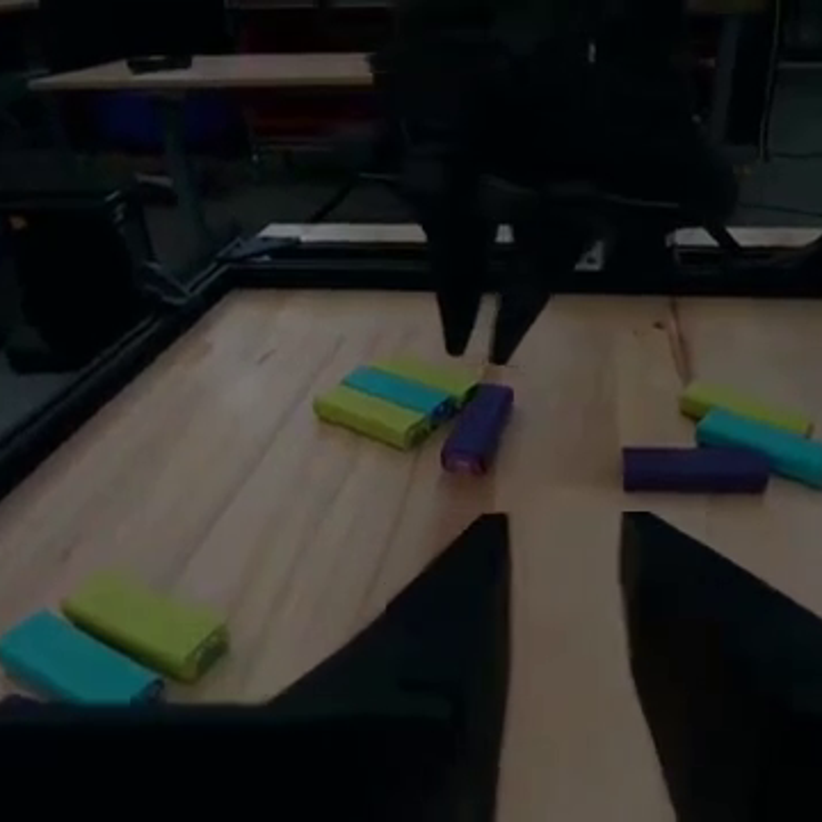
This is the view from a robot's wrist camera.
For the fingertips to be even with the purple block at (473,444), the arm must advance 29.1 centimeters.
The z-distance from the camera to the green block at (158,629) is 30.6 centimeters.
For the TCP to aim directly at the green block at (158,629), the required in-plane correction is 15.3 centimeters to the left and 13.1 centimeters down.
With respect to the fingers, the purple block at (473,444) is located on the left.
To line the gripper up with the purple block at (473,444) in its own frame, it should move 2.6 centimeters to the left and 10.1 centimeters down.
